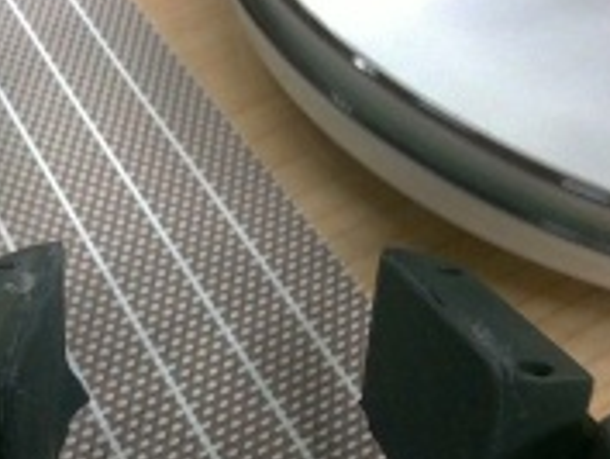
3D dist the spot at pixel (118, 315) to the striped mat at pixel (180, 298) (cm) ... 1.1
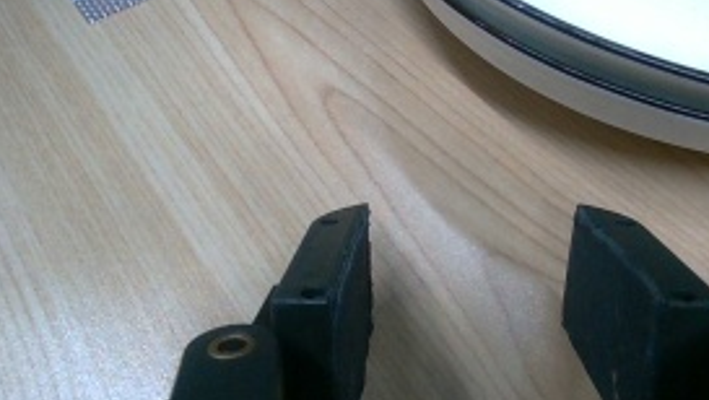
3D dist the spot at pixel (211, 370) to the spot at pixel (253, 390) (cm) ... 0.6
